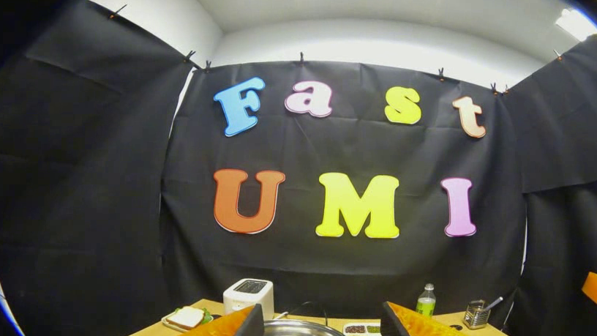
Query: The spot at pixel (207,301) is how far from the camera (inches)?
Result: 29.9 in
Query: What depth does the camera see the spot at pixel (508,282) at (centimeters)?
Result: 56.7 cm
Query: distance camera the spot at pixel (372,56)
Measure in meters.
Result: 1.254 m
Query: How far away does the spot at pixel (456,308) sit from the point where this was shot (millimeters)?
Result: 619 mm
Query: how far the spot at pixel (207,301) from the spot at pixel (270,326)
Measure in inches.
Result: 19.0 in
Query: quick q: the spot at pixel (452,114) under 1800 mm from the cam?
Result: yep
